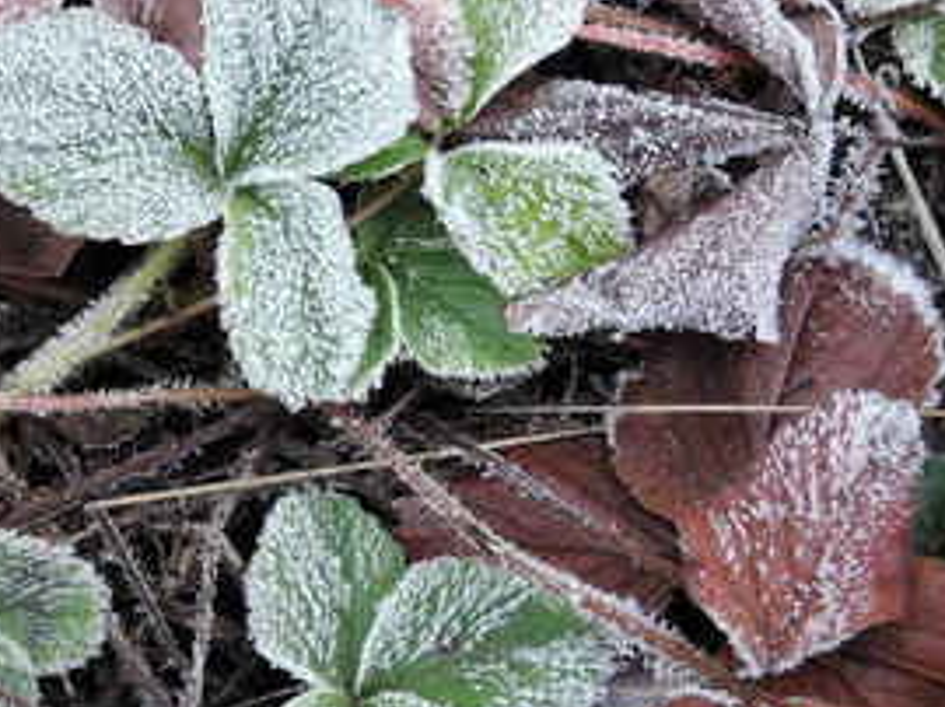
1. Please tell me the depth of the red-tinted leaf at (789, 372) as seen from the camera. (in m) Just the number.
0.371
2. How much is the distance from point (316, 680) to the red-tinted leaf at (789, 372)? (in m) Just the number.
0.087
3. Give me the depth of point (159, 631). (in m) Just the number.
0.375
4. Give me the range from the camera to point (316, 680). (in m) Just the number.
0.355
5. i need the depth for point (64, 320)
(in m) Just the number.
0.395
